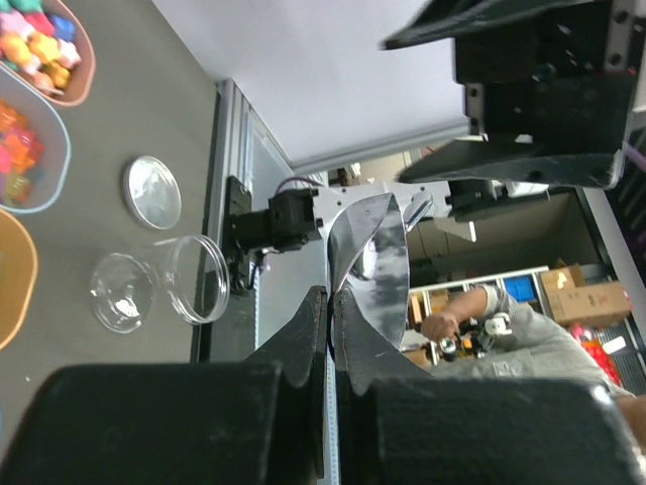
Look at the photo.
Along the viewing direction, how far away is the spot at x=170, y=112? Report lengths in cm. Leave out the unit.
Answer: 53.9
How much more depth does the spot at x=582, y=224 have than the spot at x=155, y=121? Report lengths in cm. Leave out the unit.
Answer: 341.6
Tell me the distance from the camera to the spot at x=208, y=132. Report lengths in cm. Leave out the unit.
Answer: 63.2
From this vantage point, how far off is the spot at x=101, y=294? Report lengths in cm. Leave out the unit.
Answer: 37.5
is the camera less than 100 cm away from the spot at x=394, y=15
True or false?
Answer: True.
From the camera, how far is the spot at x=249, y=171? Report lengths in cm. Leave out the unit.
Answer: 74.3
